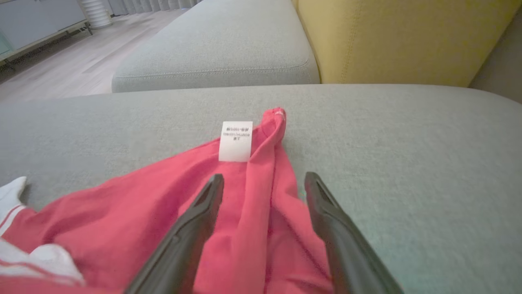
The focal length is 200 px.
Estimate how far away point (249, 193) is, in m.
0.139
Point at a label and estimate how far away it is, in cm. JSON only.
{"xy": [236, 141], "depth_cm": 16.1}
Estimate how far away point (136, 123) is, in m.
0.259
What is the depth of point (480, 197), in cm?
16.1
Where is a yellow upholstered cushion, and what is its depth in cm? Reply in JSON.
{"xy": [399, 36], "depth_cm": 35.2}
